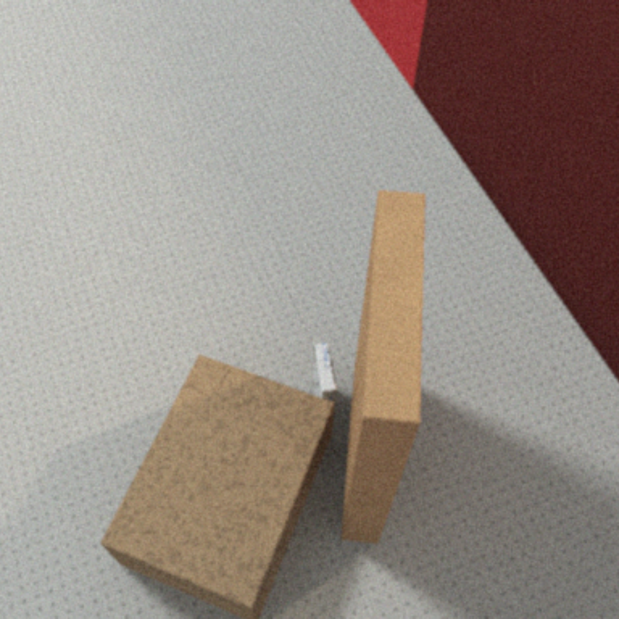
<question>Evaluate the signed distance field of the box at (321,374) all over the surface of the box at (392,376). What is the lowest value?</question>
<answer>0.5 in.</answer>
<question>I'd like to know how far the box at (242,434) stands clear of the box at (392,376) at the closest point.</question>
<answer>0.5 in.</answer>
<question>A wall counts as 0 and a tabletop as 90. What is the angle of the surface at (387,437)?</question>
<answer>0 deg.</answer>
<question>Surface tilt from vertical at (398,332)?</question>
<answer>90 deg.</answer>
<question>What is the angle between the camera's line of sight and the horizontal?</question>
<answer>58 deg.</answer>
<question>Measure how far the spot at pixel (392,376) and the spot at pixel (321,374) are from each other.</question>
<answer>6.3 in.</answer>
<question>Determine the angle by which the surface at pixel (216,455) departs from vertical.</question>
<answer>90 deg.</answer>
